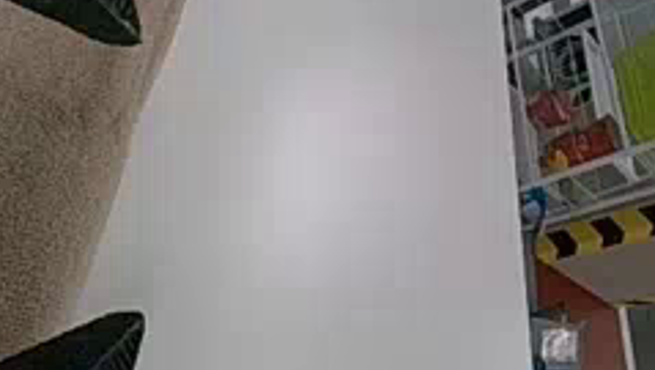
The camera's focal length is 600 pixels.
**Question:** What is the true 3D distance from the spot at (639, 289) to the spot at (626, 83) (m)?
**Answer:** 1.343

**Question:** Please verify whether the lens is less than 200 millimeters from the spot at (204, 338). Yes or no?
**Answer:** No.

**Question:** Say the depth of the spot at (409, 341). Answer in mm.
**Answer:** 401

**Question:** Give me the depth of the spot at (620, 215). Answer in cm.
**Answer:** 215.4

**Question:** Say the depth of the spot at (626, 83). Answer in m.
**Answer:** 1.638

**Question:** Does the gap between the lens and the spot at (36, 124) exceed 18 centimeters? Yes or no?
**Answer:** Yes.

